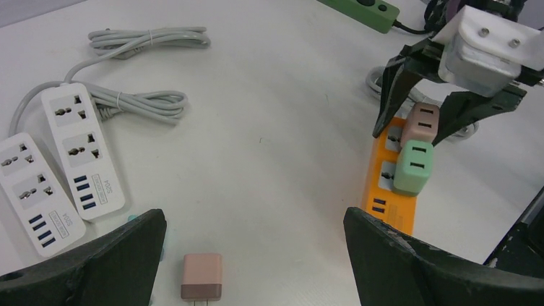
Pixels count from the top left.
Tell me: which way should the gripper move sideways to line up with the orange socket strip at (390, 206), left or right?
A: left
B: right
B
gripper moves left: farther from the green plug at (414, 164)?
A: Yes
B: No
A
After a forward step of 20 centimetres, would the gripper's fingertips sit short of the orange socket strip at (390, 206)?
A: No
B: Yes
A
